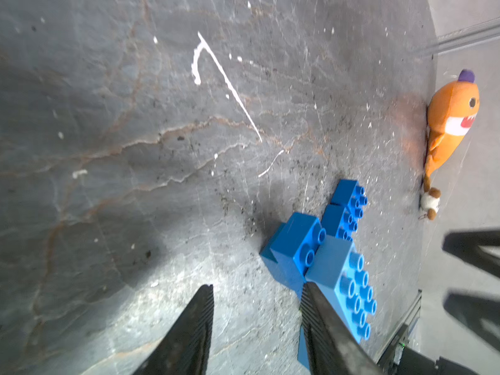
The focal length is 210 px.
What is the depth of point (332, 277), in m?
0.12
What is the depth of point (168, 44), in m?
0.10
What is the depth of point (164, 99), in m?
0.10
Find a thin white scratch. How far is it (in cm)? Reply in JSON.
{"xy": [202, 46], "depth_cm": 11.4}
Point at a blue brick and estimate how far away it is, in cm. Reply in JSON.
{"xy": [298, 240], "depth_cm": 13.2}
